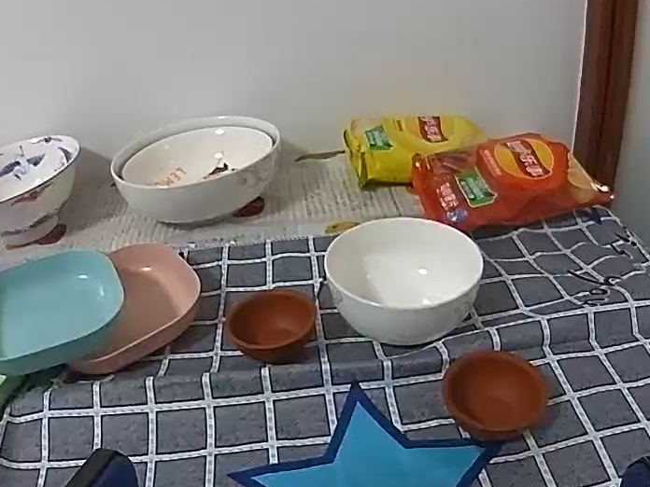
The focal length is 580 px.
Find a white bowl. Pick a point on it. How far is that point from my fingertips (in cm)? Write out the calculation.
Where the fingertips would meet: pixel (383, 452), depth ≈ 12.9 cm
White bowl: pixel (404, 278), depth ≈ 48.5 cm
Ahead = object depth - fingertip depth = 48.5 - 12.9 = 35.6 cm
Right of the fingertips ≈ 2.1 cm
Down from the fingertips ≈ -4.9 cm
Total distance = √(ahead² + right² + down²) = √(35.6² + 2.1² + (-4.9)²) = 36.0 cm
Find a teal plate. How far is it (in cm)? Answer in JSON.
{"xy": [41, 312], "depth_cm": 44.0}
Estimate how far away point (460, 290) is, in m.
0.45
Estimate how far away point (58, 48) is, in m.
0.60
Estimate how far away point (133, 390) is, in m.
0.39
